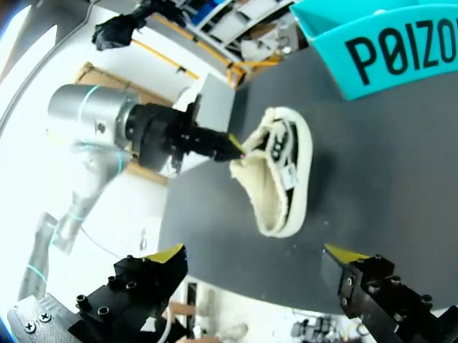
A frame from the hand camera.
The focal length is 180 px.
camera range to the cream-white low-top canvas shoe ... 10.5 inches
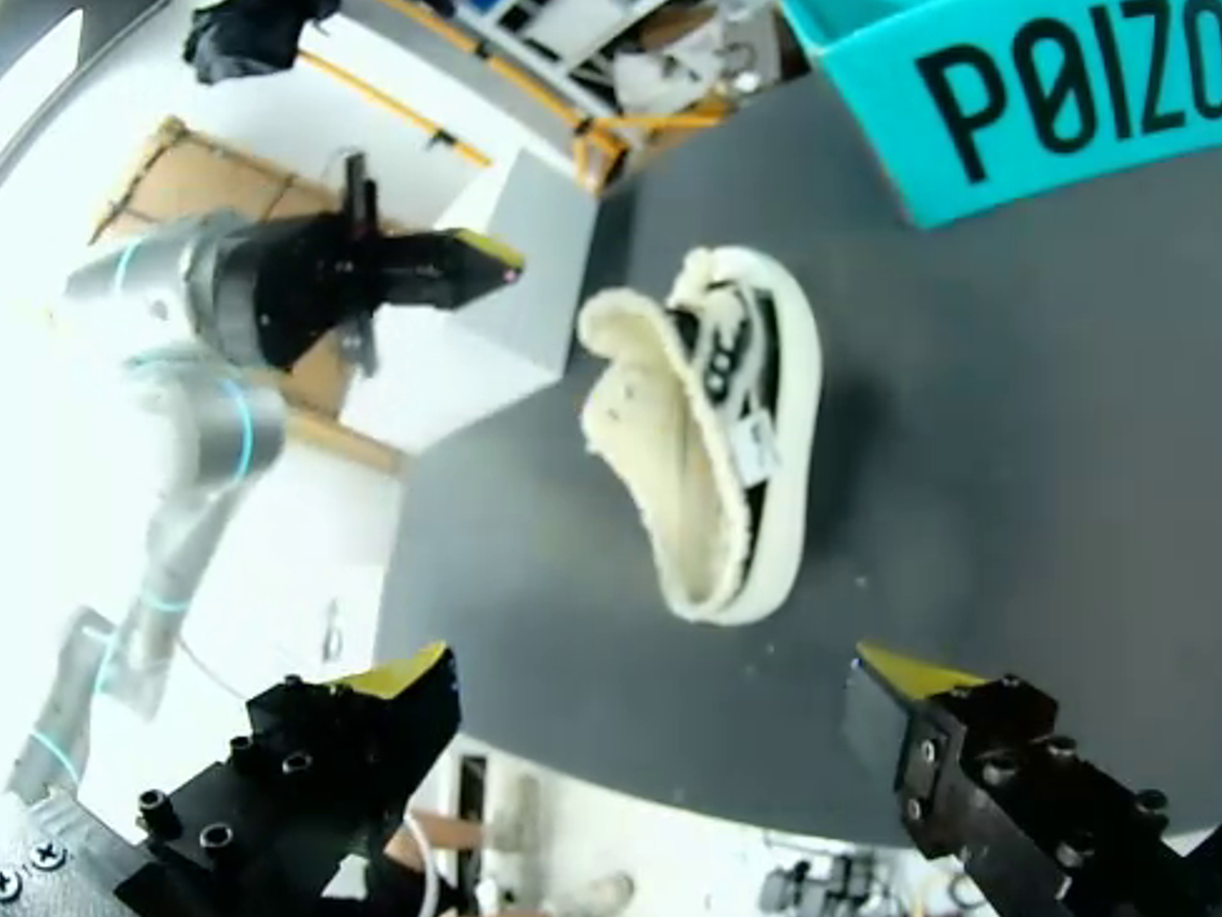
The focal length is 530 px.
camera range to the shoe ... 10.4 inches
